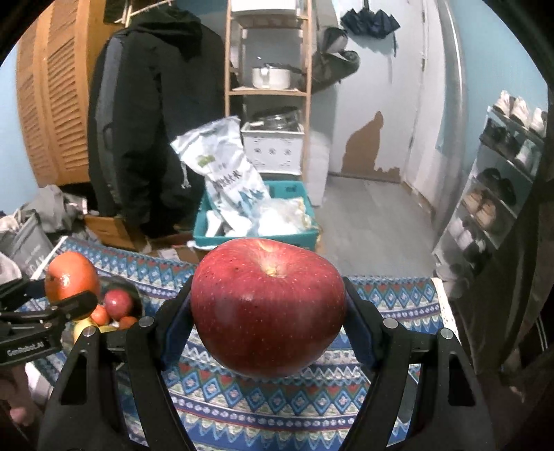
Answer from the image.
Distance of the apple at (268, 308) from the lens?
2.9 inches
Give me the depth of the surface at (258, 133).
27.0 inches
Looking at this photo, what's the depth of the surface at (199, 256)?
24.0 inches
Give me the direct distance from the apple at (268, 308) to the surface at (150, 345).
1.9 inches
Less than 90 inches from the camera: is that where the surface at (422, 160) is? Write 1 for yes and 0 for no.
1
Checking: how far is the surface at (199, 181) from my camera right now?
26.0 inches
